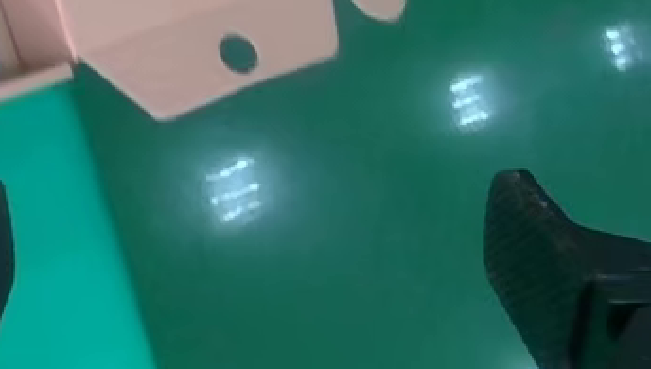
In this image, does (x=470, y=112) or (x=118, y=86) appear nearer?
(x=118, y=86)

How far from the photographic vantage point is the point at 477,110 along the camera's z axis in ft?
2.08

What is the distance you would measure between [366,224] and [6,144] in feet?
0.79

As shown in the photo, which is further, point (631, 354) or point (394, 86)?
point (394, 86)

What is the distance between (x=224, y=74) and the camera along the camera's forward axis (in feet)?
1.46

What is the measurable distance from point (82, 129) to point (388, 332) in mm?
250

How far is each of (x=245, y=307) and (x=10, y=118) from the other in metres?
0.18

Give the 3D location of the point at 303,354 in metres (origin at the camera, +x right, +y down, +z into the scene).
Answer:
(-0.016, 0.107, 0.528)

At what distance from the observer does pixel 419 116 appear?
585 millimetres

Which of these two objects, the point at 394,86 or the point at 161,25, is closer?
the point at 161,25

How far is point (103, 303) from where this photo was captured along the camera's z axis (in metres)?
0.45

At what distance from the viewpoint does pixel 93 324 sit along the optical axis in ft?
1.47

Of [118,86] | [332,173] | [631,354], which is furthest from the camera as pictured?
[332,173]

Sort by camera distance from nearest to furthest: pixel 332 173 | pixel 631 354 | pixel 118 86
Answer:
pixel 631 354
pixel 118 86
pixel 332 173

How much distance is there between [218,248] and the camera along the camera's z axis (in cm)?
49.2

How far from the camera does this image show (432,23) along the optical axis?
0.60m

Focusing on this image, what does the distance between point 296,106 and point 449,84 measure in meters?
0.15

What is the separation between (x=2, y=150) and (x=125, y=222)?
3.23 inches

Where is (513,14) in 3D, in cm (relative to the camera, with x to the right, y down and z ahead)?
(14.3, -13.3, 66.8)

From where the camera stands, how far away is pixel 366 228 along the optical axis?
1.821ft

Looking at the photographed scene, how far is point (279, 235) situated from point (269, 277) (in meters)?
0.03

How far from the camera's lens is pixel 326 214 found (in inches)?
21.01

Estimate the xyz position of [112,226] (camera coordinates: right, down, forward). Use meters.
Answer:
(-0.122, 0.024, 0.459)
